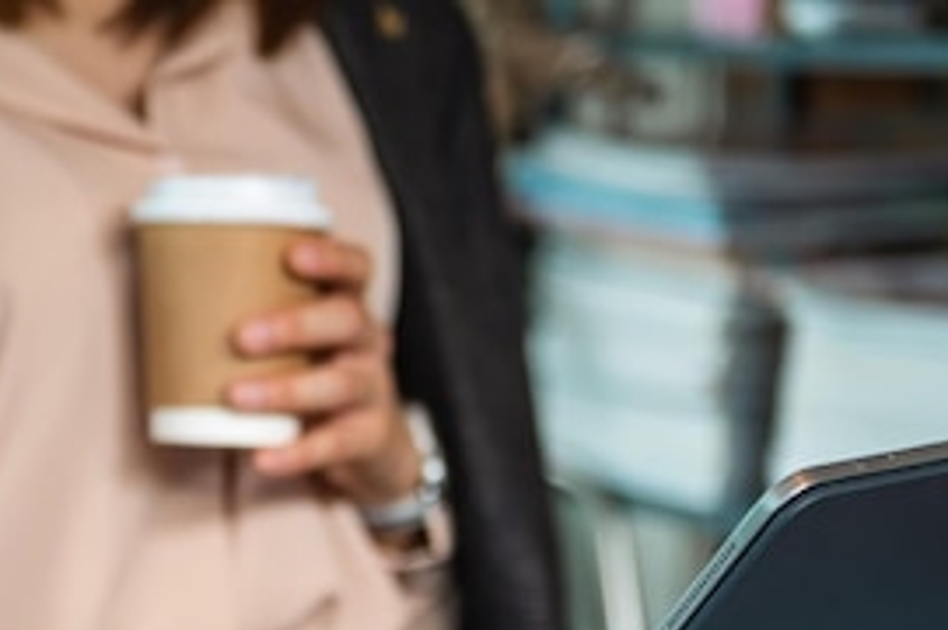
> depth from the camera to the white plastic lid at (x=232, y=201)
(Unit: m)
1.60 meters
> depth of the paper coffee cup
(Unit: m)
1.61 meters
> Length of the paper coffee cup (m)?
0.10 meters
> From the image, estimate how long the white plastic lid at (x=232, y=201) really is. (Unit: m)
0.07 meters
